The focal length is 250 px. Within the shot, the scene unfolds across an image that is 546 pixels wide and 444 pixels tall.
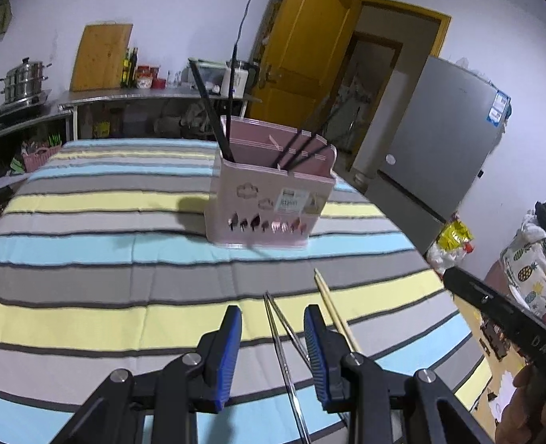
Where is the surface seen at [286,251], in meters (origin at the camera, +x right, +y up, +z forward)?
(0.018, -0.040, 0.325)

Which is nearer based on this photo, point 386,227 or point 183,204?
point 183,204

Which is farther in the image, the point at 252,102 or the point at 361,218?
the point at 252,102

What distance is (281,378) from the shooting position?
0.604ft

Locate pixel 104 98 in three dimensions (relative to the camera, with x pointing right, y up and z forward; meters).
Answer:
(-0.762, 0.594, 0.829)

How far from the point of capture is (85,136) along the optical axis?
105.8 centimetres

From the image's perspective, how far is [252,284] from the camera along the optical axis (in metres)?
0.264

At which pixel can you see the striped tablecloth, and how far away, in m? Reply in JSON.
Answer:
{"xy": [87, 254], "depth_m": 0.219}

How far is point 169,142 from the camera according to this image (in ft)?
1.839

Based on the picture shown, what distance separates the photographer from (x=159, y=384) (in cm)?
5.8

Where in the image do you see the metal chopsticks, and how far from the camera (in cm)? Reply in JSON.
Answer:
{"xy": [289, 385], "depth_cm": 18.0}

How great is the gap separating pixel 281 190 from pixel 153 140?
0.455m

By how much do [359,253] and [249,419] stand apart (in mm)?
289

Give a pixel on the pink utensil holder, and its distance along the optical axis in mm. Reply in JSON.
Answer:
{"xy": [271, 202], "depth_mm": 286}

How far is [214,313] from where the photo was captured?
22.0cm

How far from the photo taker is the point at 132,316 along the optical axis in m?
0.187

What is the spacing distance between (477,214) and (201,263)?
1.799 metres

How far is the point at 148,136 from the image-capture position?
4.556 ft

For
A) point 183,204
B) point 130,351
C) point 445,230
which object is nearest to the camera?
point 130,351

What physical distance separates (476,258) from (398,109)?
2.019m
